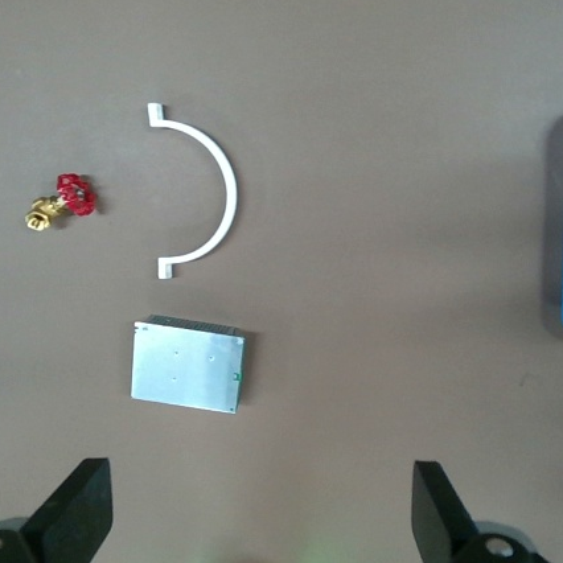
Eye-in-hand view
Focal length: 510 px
> in camera coordinates (x right, y down, z forward), what is the position of the white curved strip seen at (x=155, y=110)? use cm.
(-15.4, -20.5, 56.6)
